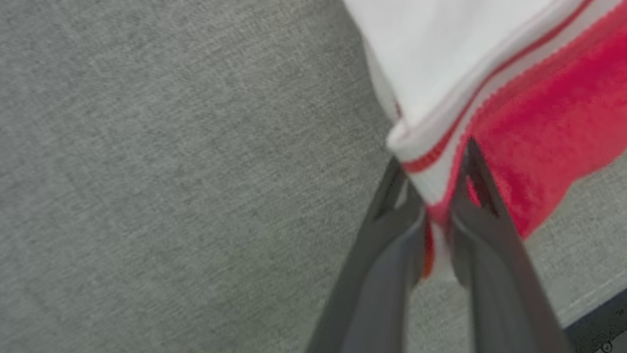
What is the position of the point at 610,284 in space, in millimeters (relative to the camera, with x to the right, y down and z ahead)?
(103, 39, 148)

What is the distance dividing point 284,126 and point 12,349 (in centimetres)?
10.2

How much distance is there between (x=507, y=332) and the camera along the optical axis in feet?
0.200

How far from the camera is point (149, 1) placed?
0.133 m

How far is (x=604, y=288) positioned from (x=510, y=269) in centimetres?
11.0

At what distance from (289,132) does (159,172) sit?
3.8 cm

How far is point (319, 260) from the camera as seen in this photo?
0.143m

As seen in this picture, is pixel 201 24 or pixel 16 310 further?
pixel 16 310

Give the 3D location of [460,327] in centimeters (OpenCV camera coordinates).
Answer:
(4.8, 5.0, 15.1)

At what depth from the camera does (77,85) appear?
139mm

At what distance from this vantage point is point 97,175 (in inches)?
5.65

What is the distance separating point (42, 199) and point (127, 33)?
5.2 centimetres

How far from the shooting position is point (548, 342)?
2.30 inches

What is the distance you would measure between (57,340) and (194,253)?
4.7 cm

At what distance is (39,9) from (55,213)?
2.22 inches

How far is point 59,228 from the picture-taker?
14.8 centimetres

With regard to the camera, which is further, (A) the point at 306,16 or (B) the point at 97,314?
(B) the point at 97,314

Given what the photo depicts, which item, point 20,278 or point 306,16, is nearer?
point 306,16

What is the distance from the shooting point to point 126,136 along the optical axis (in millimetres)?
141

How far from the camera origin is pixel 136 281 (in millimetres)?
149

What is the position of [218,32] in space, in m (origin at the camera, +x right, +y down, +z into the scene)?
(-0.026, -0.040, 0.132)
